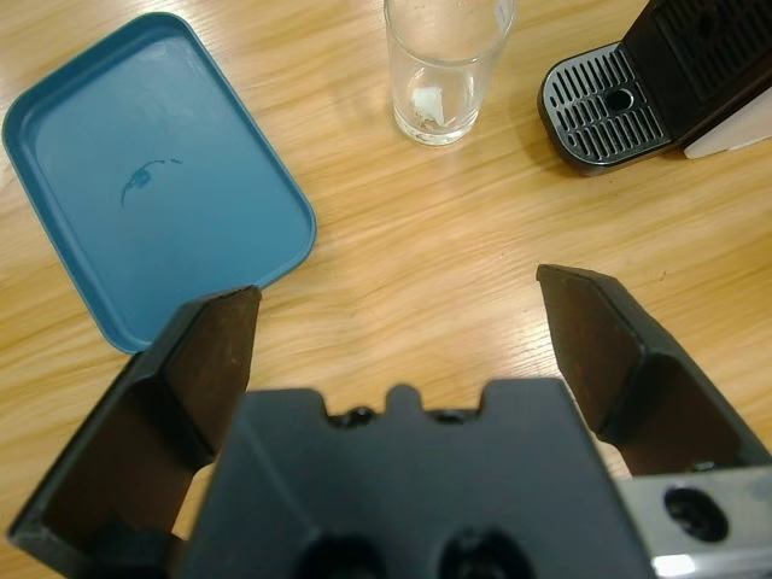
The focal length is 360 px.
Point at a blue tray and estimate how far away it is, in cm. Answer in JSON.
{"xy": [167, 204], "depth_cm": 26.6}
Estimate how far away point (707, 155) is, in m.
0.263
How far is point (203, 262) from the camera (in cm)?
26.2
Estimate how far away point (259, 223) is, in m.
0.264
